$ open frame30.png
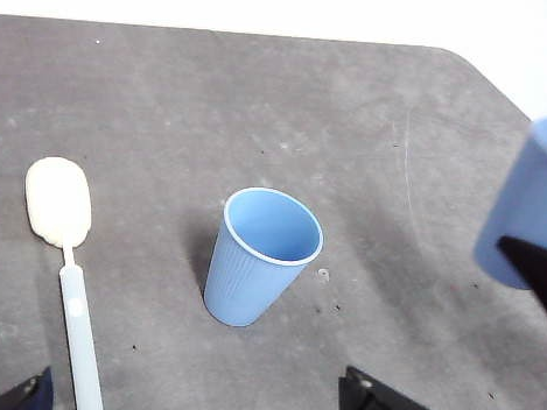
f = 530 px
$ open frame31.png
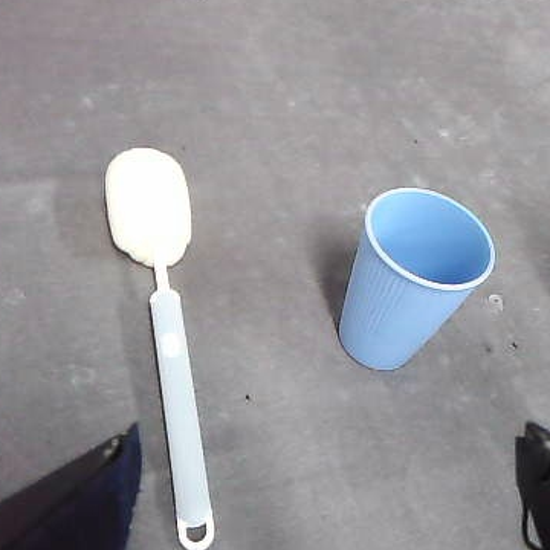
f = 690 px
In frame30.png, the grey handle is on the left.
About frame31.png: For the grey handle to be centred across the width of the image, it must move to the right.
